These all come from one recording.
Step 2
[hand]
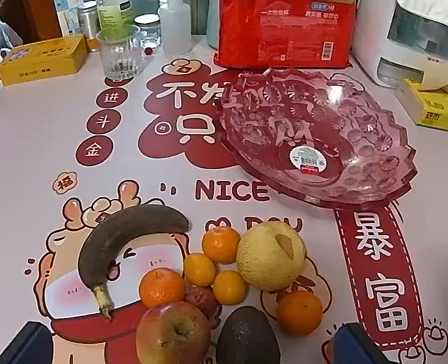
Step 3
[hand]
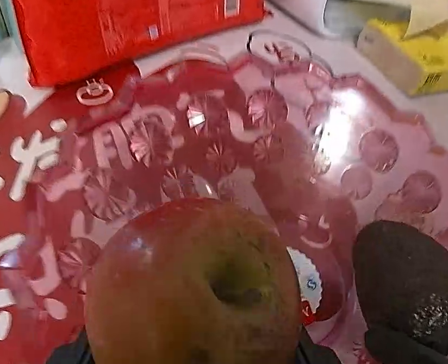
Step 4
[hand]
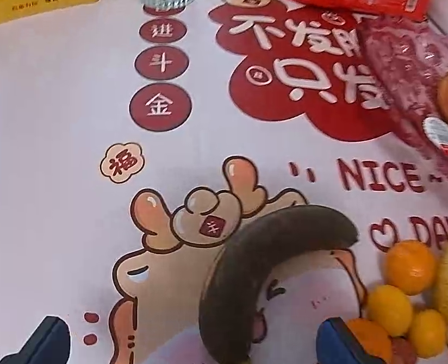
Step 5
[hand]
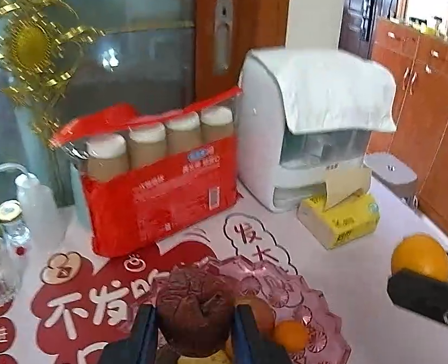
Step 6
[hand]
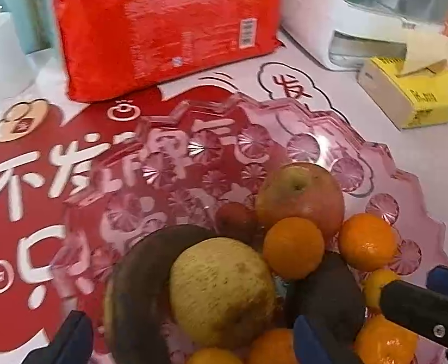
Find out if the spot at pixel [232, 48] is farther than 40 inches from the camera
No.

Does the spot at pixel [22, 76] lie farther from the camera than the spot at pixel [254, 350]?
Yes.

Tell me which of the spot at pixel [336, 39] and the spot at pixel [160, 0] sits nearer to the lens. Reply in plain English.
The spot at pixel [160, 0] is closer to the camera.

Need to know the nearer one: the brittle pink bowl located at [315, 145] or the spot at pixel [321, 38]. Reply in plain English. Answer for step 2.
The brittle pink bowl located at [315, 145] is in front.

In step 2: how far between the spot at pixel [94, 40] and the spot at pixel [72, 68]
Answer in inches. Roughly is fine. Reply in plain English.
I'd say 4 inches.

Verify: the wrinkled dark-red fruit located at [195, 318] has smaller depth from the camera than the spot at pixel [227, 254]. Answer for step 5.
Yes.

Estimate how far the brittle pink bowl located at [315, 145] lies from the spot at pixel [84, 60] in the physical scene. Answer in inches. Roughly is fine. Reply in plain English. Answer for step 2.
My estimate is 20 inches.

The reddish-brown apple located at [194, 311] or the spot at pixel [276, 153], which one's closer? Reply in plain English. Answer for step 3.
The reddish-brown apple located at [194, 311] is closer to the camera.

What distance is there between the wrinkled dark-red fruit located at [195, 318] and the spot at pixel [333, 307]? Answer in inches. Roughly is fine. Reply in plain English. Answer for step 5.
Roughly 17 inches.

